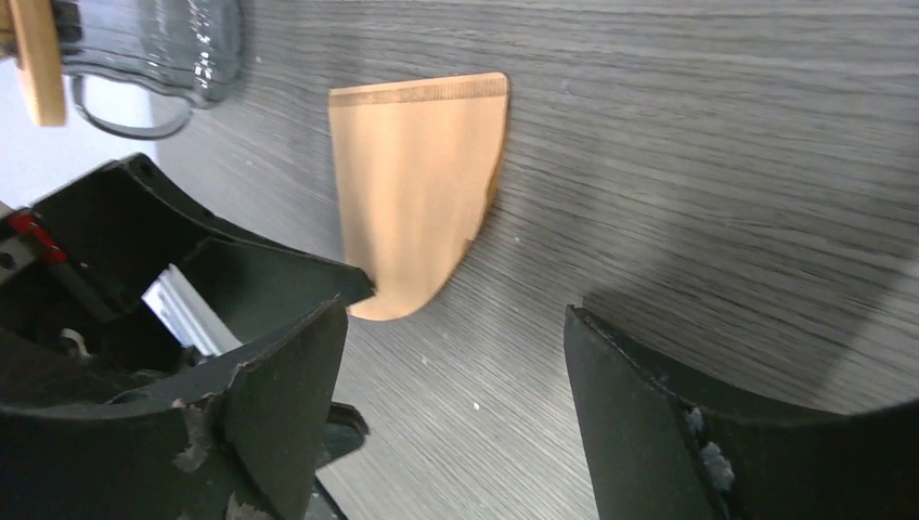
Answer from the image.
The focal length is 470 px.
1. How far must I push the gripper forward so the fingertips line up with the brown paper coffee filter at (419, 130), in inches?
Looks like 3 in.
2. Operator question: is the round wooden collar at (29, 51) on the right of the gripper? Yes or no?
No.
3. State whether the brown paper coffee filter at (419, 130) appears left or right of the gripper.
Going by the photo, left.
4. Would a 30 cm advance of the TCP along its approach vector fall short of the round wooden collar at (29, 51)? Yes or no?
No.
